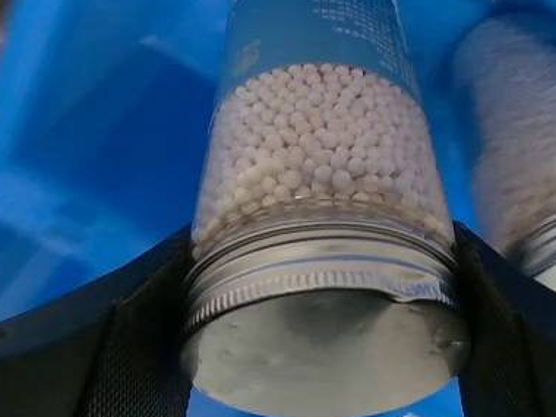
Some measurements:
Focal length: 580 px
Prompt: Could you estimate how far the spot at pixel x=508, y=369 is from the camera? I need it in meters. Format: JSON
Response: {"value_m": 0.083}

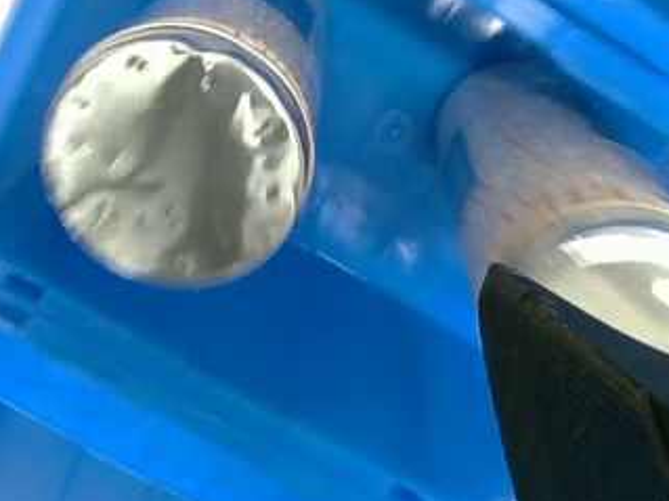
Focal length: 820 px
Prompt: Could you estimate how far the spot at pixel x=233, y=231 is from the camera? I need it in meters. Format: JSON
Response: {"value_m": 0.180}

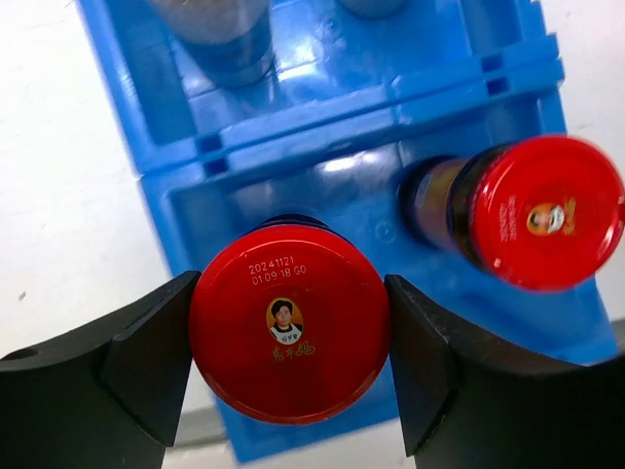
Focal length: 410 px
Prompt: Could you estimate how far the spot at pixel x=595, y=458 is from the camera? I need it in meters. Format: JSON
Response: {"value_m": 0.044}

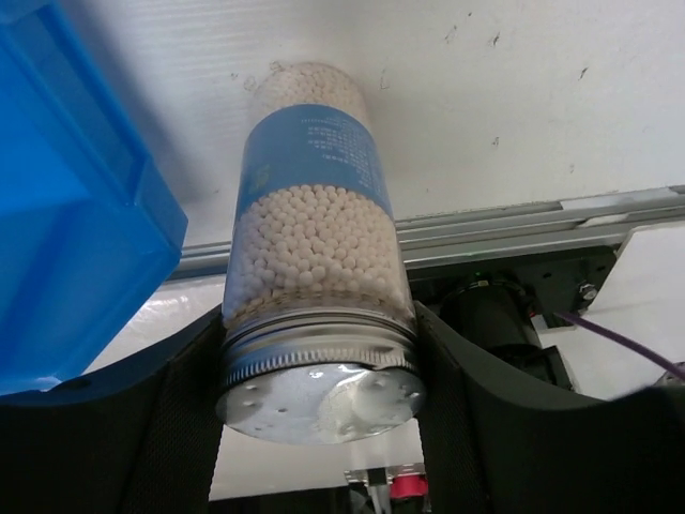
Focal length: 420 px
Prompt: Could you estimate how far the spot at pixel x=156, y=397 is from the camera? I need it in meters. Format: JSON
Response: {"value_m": 0.082}

